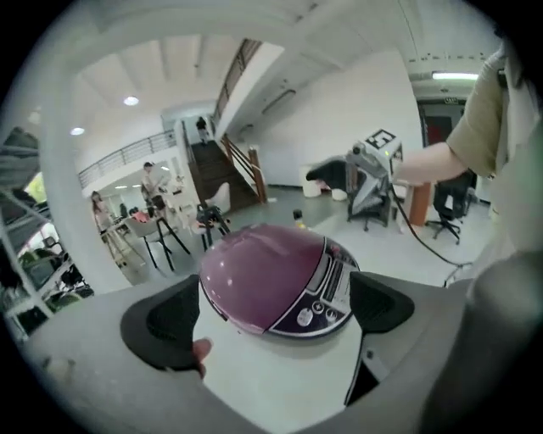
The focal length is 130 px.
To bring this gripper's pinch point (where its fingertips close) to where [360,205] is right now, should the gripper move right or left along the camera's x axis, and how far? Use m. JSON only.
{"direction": "right", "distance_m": 0.143}

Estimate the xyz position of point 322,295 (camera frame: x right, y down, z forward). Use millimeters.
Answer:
(70, 116, 155)

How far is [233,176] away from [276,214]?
89.79 inches

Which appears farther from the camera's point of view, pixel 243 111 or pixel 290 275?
pixel 243 111

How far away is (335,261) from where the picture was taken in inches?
8.09

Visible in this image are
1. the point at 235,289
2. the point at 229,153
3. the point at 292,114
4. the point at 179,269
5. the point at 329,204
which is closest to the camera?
the point at 235,289

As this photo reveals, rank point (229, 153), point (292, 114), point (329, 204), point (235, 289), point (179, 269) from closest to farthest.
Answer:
point (235, 289), point (179, 269), point (329, 204), point (292, 114), point (229, 153)

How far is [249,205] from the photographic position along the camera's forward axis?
3.199 m

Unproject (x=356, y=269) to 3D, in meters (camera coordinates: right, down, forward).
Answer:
(0.149, 0.099, 0.194)

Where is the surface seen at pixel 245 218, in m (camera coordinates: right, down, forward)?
(-0.557, 0.097, 2.556)

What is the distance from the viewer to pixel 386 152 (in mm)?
176

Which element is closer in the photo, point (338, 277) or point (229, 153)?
point (338, 277)

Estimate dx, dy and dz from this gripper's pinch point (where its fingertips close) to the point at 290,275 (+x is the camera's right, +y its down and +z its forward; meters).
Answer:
(0.018, 0.040, 0.068)

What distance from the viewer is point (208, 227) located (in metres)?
1.080

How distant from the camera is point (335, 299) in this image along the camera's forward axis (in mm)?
148

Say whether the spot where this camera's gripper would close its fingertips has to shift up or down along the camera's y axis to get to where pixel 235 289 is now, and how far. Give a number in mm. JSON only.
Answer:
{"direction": "down", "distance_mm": 62}

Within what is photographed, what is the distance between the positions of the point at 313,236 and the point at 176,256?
7.185 feet

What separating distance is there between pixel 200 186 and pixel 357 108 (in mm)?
3345

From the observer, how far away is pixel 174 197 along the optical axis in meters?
2.382

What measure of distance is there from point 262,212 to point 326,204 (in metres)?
1.275

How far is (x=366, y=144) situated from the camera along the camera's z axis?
0.688 ft

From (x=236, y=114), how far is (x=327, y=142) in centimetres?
237.1

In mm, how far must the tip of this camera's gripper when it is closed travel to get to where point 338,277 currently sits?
128

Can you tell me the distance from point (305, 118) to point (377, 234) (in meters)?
2.866

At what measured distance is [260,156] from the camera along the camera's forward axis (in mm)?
4788

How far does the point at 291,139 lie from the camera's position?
10.594 feet

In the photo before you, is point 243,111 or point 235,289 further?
point 243,111
